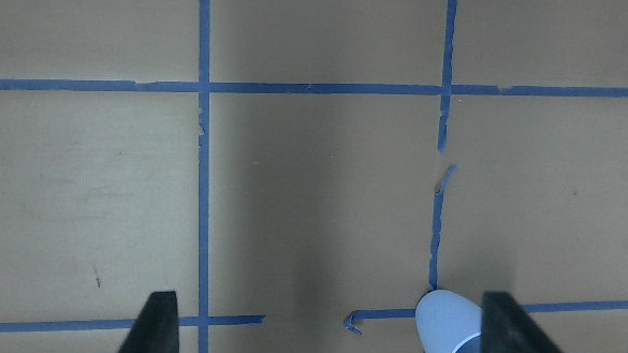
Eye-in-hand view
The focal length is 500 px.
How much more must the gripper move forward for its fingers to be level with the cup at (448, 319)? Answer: 0.290 m
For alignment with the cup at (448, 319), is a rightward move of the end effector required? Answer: yes
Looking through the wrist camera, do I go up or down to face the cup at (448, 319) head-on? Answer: down
